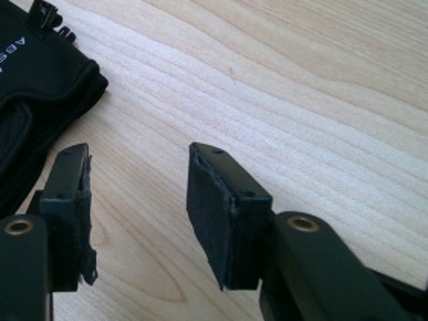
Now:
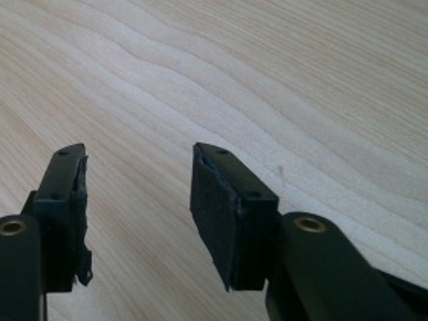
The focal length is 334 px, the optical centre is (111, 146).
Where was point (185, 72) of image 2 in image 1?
out of view
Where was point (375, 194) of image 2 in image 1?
[314, 82]
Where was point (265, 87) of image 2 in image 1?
[213, 2]
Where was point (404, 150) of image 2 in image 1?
[337, 43]
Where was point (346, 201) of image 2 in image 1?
[290, 90]
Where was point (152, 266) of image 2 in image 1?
[121, 167]
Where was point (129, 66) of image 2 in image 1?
out of view
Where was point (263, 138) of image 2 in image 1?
[214, 46]
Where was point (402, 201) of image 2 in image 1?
[338, 85]
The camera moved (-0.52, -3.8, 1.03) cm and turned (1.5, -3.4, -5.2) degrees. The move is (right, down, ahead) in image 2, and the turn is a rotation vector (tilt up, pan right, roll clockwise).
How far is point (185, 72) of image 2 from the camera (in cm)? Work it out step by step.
In image 1: out of view, so can't triangulate
Estimated depth ≈ 17.8 cm
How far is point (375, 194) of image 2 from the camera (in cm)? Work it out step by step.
In image 1: (314, 82)
Lens distortion: small
With the camera's turn undone = (314, 82) rotated by (-1.5, 3.4, 5.2) degrees = (346, 109)
Shift in y = 109 - 194 = -85 px
Pixels from centre = 109 - 146 = -37 px
Depth = (focal length * move down - pixels from centre * move ahead) / shift = (334 * (-3.8) - (-37) * 1.03) / (-85) = (-1269.2 - (-38.11)) / (-85) = -1231.09 / (-85) = 14.5 cm
